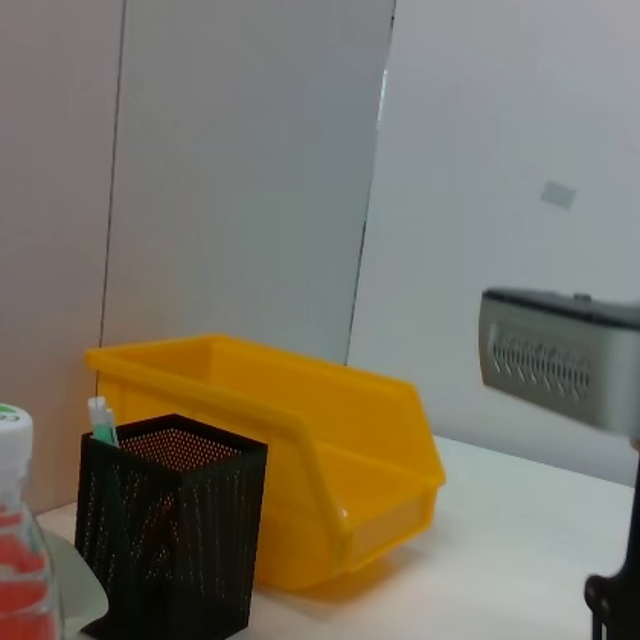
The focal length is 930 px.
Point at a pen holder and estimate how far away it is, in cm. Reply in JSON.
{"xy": [169, 499], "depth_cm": 45.6}
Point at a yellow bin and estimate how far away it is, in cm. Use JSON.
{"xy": [352, 460], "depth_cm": 67.6}
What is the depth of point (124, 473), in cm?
47.0
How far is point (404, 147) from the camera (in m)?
0.98
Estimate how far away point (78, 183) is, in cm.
61.8
